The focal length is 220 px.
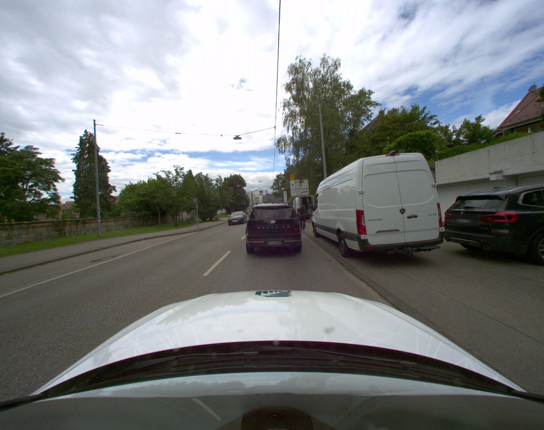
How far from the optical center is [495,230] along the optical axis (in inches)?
186

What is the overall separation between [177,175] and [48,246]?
12786mm

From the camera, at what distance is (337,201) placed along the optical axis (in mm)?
6572

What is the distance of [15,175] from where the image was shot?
34230 millimetres

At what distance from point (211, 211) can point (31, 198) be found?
3851cm

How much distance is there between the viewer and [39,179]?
37578 millimetres

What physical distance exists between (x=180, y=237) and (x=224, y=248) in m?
7.71

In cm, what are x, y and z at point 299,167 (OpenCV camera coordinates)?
(293, -505, 2332)

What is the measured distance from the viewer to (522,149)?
8.06 m

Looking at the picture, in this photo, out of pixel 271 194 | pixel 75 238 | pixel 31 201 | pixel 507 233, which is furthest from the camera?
pixel 271 194

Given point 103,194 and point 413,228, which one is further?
point 103,194

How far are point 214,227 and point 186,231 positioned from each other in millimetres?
4784

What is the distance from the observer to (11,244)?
1272cm

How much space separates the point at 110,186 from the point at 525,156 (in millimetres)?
61348

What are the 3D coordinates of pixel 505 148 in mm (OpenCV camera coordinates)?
(9147, -2572, 8619)

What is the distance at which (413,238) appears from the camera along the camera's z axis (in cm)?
509

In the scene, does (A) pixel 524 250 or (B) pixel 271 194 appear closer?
(A) pixel 524 250

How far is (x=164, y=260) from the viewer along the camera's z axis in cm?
730

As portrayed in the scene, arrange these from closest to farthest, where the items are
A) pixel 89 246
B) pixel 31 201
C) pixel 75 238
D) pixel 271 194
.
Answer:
pixel 89 246, pixel 75 238, pixel 31 201, pixel 271 194

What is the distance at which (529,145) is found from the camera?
7.82 meters

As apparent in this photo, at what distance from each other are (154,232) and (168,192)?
5020mm

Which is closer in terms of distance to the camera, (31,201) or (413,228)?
(413,228)

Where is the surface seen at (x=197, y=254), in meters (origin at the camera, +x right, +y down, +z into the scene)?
(-2.60, 1.35, 7.68)
